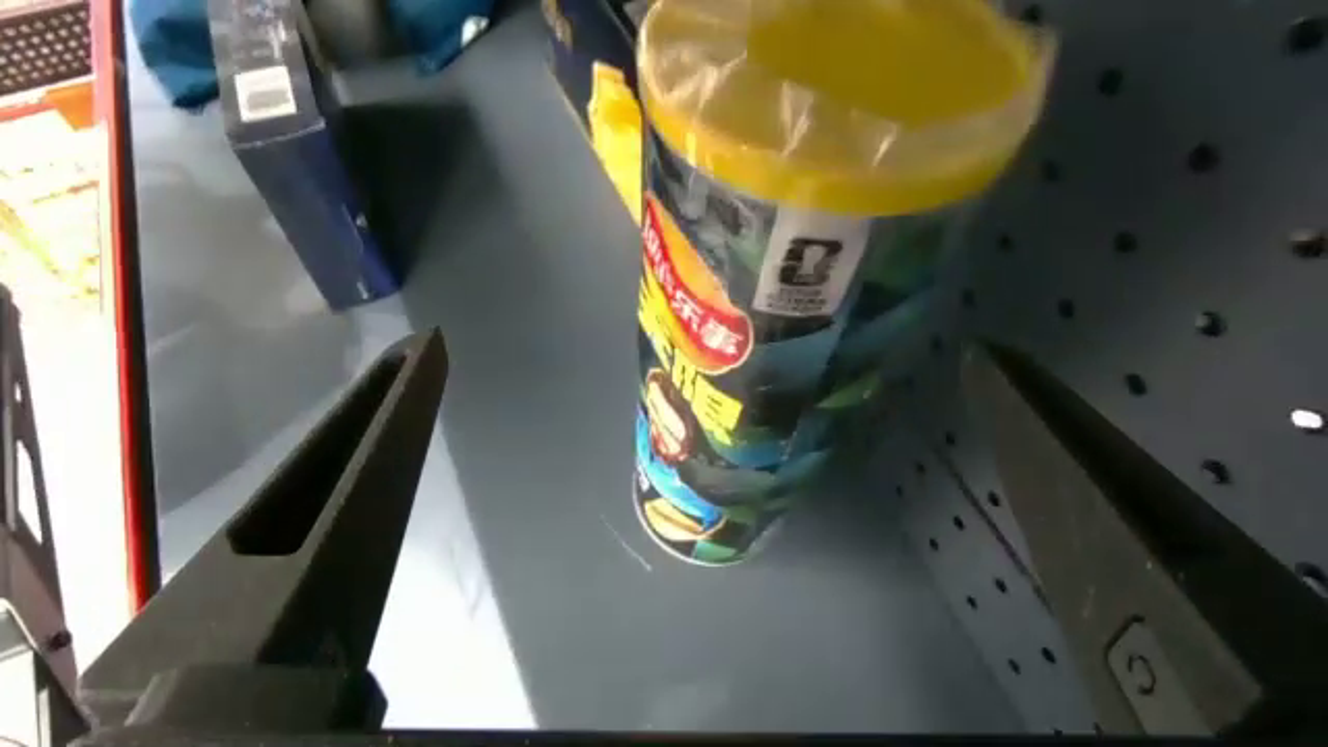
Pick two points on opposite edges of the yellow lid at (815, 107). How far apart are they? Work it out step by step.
Real span ≈ 6.0 cm
Edges: (646, 107), (1038, 107)
Span in pixels = 1038 - 646 = 392 px
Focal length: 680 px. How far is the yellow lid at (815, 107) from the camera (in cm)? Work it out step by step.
Depth = focal length × real span / span in pixels = 680 × 6.0 / 392 = 10.4 cm
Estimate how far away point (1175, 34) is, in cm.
12.4
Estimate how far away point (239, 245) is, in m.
0.350
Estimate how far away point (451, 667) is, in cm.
24.9
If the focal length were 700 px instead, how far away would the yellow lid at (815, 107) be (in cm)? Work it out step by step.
Depth = focal length × real span / span in pixels = 700 × 6.0 / 392 = 10.7 cm
